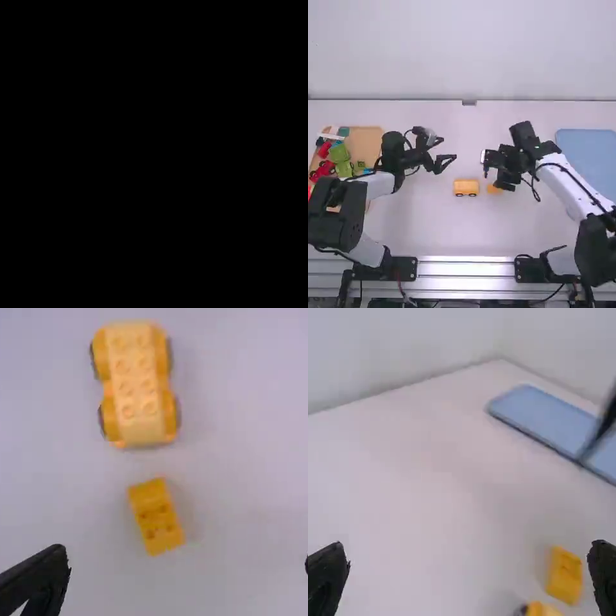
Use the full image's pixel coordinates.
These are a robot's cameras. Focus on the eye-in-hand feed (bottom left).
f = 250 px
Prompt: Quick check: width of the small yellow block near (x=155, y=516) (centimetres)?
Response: around 3cm

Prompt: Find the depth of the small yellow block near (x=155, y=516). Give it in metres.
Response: around 0.20m

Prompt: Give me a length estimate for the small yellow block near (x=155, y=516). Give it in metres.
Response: around 0.06m

